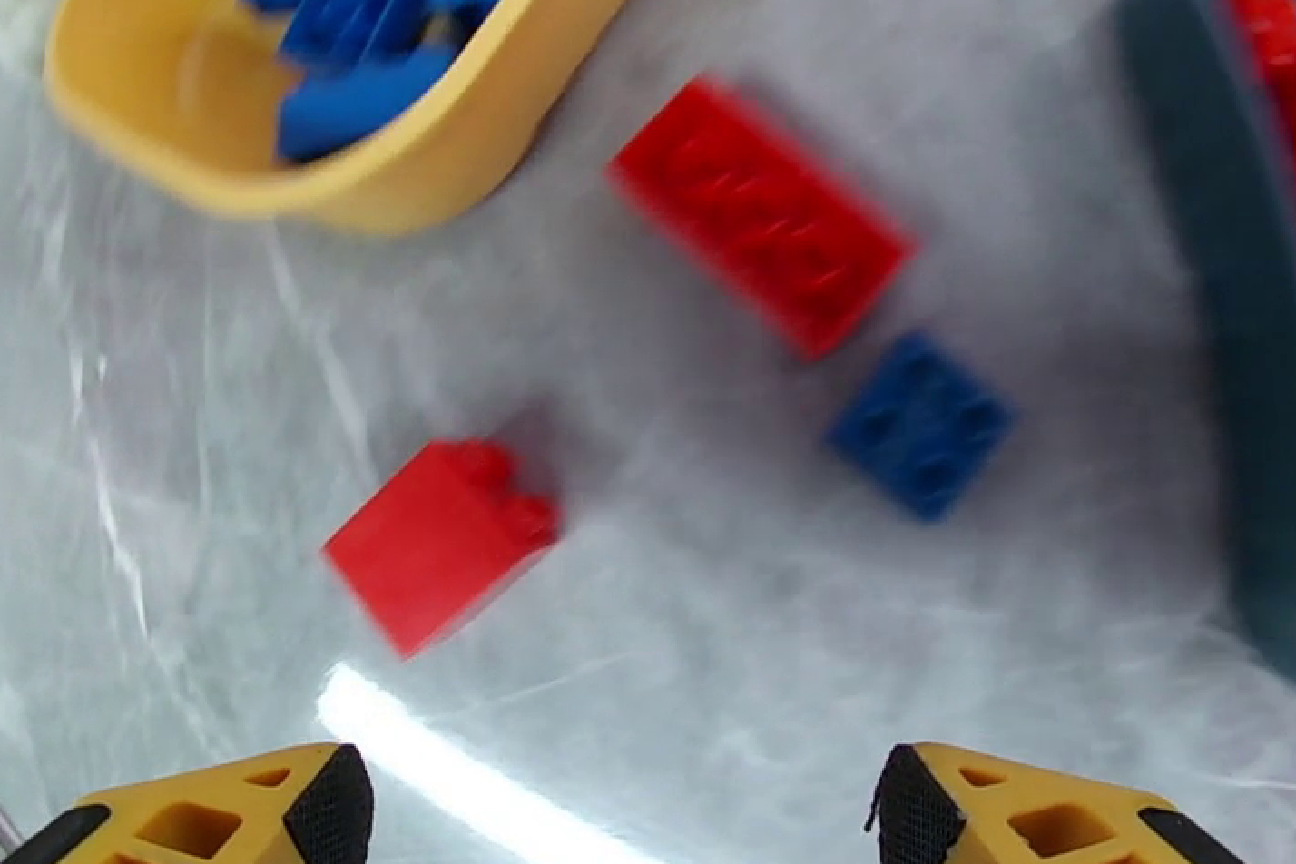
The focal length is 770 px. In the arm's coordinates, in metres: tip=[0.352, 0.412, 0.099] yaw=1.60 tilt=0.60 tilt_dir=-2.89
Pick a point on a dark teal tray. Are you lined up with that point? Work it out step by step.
Dark teal tray: pixel (1235, 169)
Spot straight below the gripper: (683, 653)
Offset right in the image ≈ 0.135 m
Offset up in the image ≈ 0.105 m
Image right, in the arm's axes = (cos(yaw), sin(yaw)) = (cos(1.60), sin(1.60)) = (-0.029, 1.000)
Image up, in the arm's axes = (-sin(yaw), cos(yaw)) = (-1.000, -0.029)
Move = offset right × image right + offset up × image up = 0.135 × (-0.029, 1.000) + 0.105 × (-1.000, -0.029) = (-0.109, 0.132) m
Target = tip + move = (0.352, 0.412) + (-0.109, 0.132) = (0.243, 0.544) m
Length of the move = √((-0.109)² + 0.132²) = 0.171 m
Lined up (within 0.02 m)? 0.171 ≥ 0.02, so no
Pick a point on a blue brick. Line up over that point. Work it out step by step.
Blue brick: pixel (922, 429)
Spot straight below the gripper: (683, 653)
Offset right in the image ≈ 0.054 m
Offset up in the image ≈ 0.051 m
Image right, in the arm's axes = (cos(yaw), sin(yaw)) = (cos(1.60), sin(1.60)) = (-0.029, 1.000)
Image up, in the arm's axes = (-sin(yaw), cos(yaw)) = (-1.000, -0.029)
Move = offset right × image right + offset up × image up = 0.054 × (-0.029, 1.000) + 0.051 × (-1.000, -0.029) = (-0.053, 0.053) m
Target = tip + move = (0.352, 0.412) + (-0.053, 0.053) = (0.299, 0.465) m
Length of the move = √((-0.053)² + 0.053²) = 0.075 m
Lined up before moving (within 0.02 m)? 0.075 ≥ 0.02, so no
